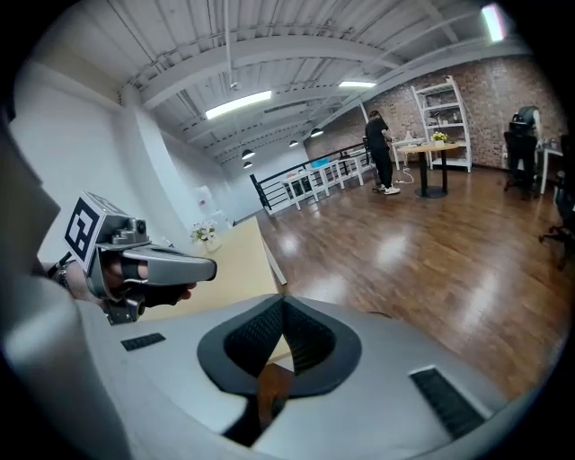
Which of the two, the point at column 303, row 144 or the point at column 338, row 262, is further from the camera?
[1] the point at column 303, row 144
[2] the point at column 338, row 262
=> 1
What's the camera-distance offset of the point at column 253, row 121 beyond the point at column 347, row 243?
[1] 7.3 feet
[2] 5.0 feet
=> 1
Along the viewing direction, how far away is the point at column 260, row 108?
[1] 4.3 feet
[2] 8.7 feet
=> 2
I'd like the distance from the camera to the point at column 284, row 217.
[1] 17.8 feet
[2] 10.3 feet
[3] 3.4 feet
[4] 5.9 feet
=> 2
